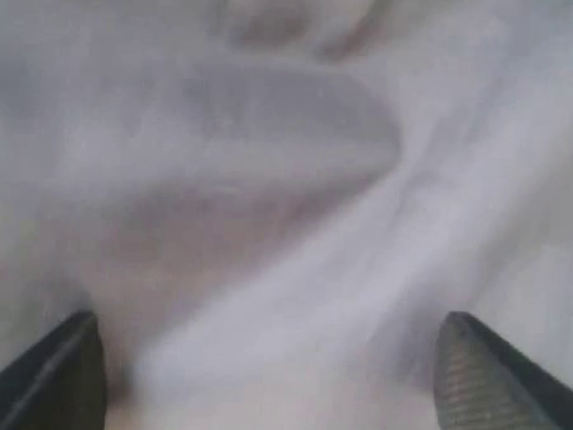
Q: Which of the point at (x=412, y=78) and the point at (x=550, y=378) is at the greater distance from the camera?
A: the point at (x=412, y=78)
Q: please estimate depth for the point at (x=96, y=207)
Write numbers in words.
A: eleven centimetres
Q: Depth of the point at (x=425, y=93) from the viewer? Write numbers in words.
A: thirteen centimetres
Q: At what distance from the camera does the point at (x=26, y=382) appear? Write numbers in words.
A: nine centimetres
